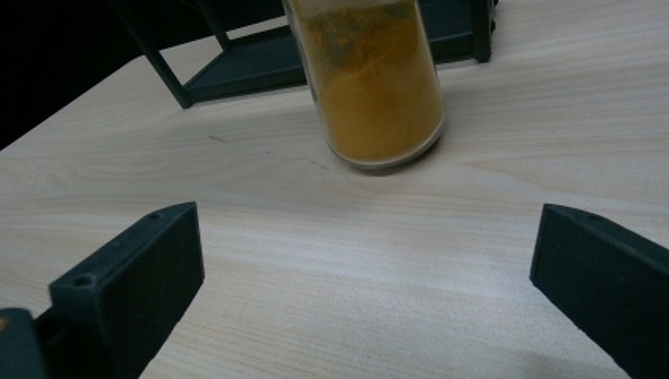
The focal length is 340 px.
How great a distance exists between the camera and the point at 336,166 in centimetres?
29.3

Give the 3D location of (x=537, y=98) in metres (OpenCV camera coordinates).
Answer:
(0.160, -0.071, 0.268)

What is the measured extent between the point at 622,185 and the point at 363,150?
0.158 m

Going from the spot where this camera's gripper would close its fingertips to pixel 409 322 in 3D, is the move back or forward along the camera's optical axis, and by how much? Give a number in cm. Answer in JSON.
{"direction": "forward", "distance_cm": 6.4}

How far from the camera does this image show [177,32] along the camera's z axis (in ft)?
5.000

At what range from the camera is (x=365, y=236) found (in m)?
0.229

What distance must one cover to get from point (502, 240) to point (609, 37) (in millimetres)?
235

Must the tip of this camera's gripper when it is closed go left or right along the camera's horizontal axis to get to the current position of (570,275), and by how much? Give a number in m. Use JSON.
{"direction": "right", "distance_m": 0.047}

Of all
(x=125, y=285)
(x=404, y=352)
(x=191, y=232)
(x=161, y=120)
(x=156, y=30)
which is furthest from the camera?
(x=156, y=30)

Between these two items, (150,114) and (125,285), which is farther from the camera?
(150,114)

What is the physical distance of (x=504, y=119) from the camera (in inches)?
10.43

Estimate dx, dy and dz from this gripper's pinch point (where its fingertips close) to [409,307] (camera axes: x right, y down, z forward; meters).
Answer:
(0.031, 0.056, 0.070)

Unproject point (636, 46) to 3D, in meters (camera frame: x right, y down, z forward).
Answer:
(0.240, -0.113, 0.271)

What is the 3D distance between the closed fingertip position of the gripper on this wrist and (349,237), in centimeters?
12.2

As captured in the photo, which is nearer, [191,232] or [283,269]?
[191,232]

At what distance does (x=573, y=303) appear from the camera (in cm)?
8.1

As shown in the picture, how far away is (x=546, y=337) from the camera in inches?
5.92

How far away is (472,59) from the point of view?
342 mm

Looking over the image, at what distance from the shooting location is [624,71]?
25.6 centimetres

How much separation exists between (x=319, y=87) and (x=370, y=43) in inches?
1.96

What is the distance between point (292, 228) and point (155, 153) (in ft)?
0.877

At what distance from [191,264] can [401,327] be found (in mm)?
124

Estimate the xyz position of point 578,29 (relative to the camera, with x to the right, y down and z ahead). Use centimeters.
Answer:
(22.7, -14.9, 31.7)

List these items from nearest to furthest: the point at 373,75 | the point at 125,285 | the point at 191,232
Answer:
the point at 125,285 < the point at 191,232 < the point at 373,75

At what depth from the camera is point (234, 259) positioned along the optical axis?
0.822 feet

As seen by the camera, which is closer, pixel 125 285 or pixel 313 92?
pixel 125 285

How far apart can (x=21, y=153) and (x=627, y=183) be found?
2.693 ft
